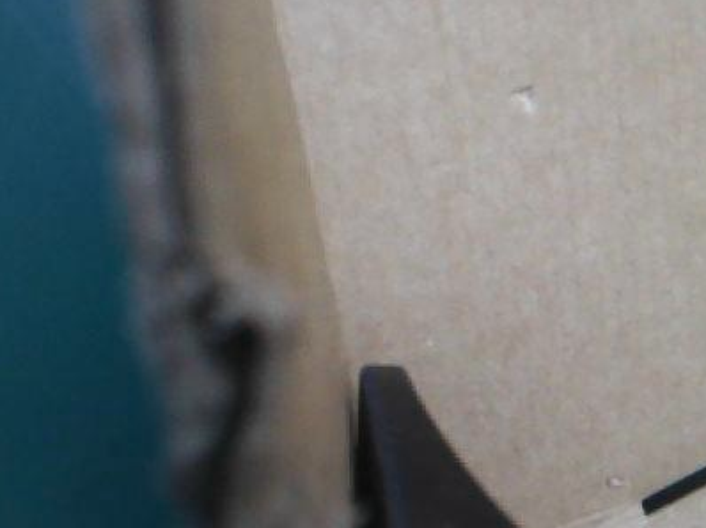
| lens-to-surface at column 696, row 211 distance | 21 centimetres |
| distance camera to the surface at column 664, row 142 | 20 centimetres |
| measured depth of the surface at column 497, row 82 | 20 centimetres |
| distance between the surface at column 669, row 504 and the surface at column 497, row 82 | 11 centimetres |
